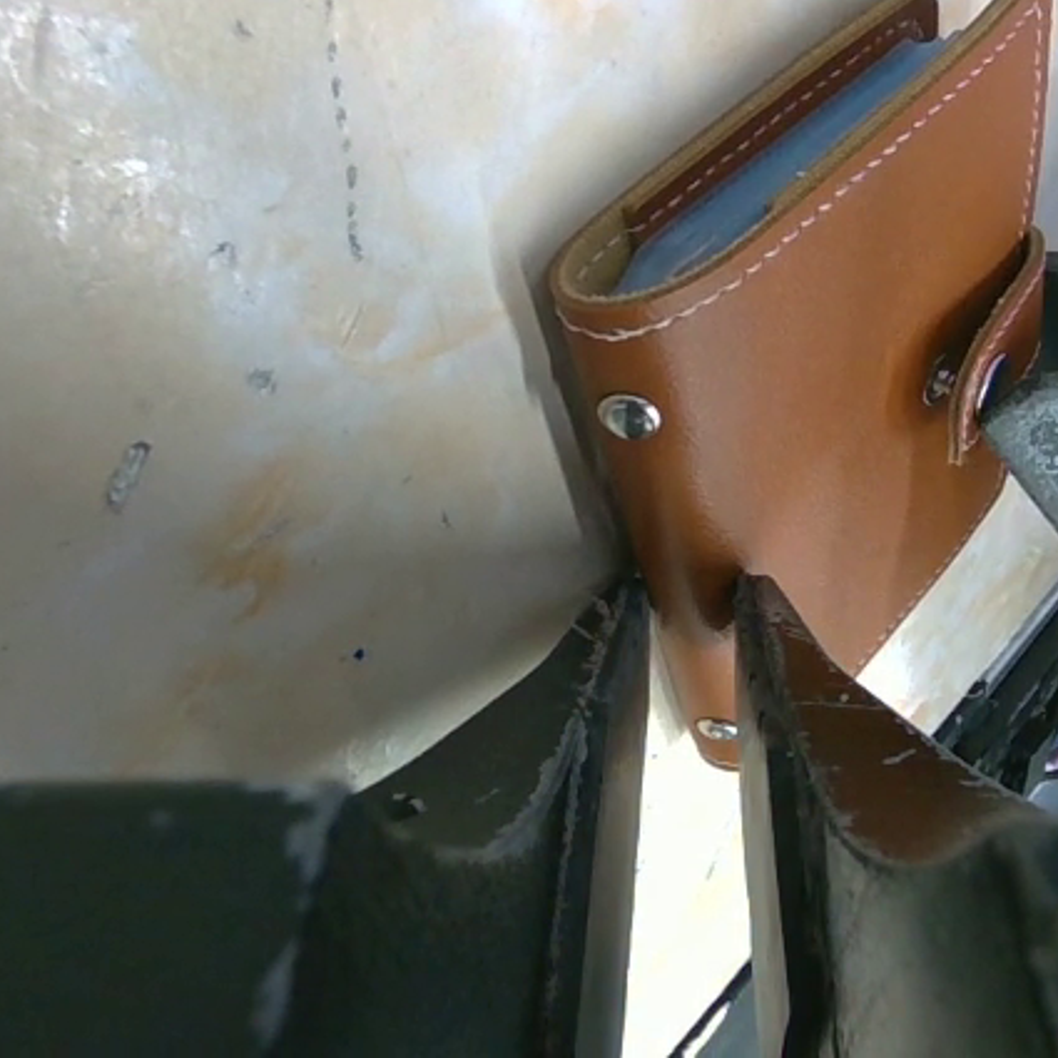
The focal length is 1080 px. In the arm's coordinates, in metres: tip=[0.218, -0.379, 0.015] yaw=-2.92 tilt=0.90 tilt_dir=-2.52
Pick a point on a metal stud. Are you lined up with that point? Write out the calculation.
Metal stud: at (626, 411)
Going straight down, the gripper lands at: (684, 599)
Gap right in the picture ≈ -0.016 m
Gap up in the picture ≈ 0.037 m
Picture right, in the arm's axes = (cos(yaw), sin(yaw)) = (cos(-2.92), sin(-2.92)) = (-0.976, -0.220)
Picture up, in the arm's axes = (-sin(yaw), cos(yaw)) = (0.220, -0.976)
Move = gap right × picture right + gap up × picture up = -0.016 × (-0.976, -0.220) + 0.037 × (0.220, -0.976) = (0.024, -0.033) m
New position = tip + move = (0.218, -0.379) + (0.024, -0.033) = (0.242, -0.412) m
Distance to move = √(0.024² + (-0.033)²) = 0.041 m
Lined up (within 0.02 m)? 0.041 ≥ 0.02, so no
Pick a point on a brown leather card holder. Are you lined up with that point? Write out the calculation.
Brown leather card holder: at (787, 367)
Going straight down, the gripper lands at: (684, 599)
Gap right in the picture ≈ 0.006 m
Gap up in the picture ≈ 0.037 m
Picture right, in the arm's axes = (cos(yaw), sin(yaw)) = (cos(-2.92), sin(-2.92)) = (-0.976, -0.220)
Picture up, in the arm's axes = (-sin(yaw), cos(yaw)) = (0.220, -0.976)
Move = gap right × picture right + gap up × picture up = 0.006 × (-0.976, -0.220) + 0.037 × (0.220, -0.976) = (0.002, -0.037) m
New position = tip + move = (0.218, -0.379) + (0.002, -0.037) = (0.220, -0.416) m
Distance to move = √(0.002² + (-0.037)²) = 0.037 m
Lined up (within 0.02 m)? 0.037 ≥ 0.02, so no
